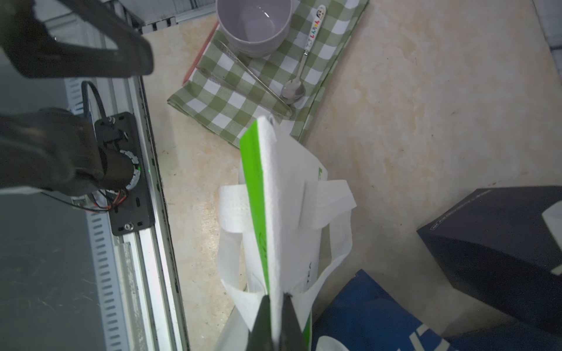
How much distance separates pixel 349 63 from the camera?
337 millimetres

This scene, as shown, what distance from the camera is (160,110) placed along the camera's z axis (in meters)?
0.357

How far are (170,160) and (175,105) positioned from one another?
0.289 ft

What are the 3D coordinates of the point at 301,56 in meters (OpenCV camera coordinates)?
(0.041, -0.206, 0.334)

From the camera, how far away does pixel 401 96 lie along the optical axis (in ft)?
1.073

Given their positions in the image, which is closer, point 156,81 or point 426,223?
point 426,223

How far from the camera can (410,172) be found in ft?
1.044

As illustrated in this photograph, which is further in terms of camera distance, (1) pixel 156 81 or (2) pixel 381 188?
(1) pixel 156 81

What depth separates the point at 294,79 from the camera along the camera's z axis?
33.0 cm

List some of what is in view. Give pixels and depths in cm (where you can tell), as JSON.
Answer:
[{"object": "checked cloth", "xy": [243, 91], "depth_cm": 33.7}, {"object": "takeout bag", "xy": [279, 213]}]

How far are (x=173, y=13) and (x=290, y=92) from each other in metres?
0.282

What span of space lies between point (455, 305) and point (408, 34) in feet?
1.360

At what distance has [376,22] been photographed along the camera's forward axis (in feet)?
1.112

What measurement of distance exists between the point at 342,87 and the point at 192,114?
25.6 centimetres

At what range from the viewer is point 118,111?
0.356 metres

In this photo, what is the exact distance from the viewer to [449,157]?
0.316m

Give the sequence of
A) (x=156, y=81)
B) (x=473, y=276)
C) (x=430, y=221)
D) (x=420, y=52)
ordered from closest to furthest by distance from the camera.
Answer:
(x=473, y=276)
(x=430, y=221)
(x=420, y=52)
(x=156, y=81)

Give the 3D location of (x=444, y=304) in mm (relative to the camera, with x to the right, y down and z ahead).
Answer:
(258, 169, 302)
